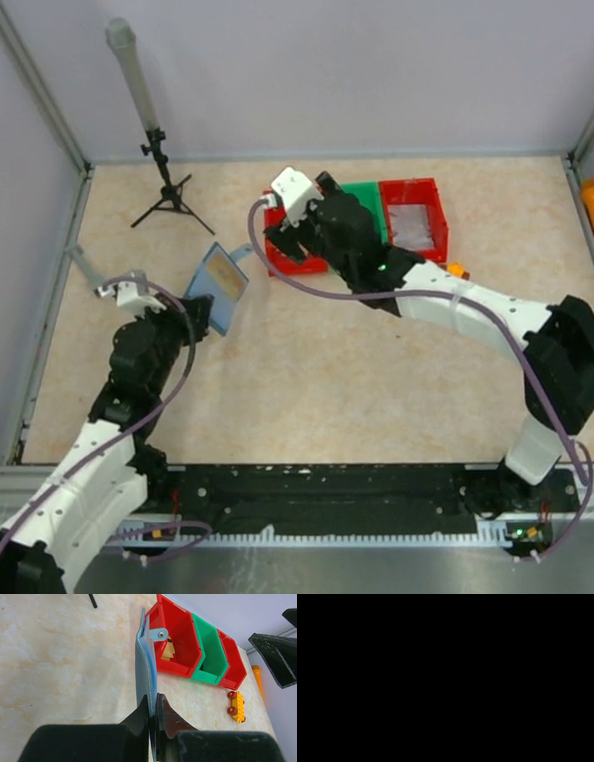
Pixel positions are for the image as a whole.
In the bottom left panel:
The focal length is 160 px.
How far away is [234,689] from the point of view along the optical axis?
532 mm

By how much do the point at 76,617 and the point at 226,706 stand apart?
0.492m

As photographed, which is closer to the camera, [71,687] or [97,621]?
[71,687]

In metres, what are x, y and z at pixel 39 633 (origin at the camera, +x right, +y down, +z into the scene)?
(-0.175, -0.072, 0.265)

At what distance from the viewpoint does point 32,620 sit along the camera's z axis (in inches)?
10.46

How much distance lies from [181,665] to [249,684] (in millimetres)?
503

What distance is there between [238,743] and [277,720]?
915mm

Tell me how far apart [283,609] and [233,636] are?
0.716 ft

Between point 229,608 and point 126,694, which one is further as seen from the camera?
point 229,608

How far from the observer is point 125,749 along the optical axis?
0.035 meters

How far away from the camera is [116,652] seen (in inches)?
13.34

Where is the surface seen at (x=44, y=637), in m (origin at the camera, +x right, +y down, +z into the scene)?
(-0.168, -0.066, 0.266)

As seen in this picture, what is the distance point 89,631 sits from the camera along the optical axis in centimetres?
32.0

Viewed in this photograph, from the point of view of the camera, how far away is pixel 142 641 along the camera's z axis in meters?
0.142

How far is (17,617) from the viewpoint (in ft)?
0.835

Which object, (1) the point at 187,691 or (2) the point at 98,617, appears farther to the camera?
(1) the point at 187,691

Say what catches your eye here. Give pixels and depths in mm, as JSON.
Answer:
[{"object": "card holder", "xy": [145, 667], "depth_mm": 121}, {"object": "yellow toy brick", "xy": [237, 706], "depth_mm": 506}]

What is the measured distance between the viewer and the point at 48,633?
0.273 m
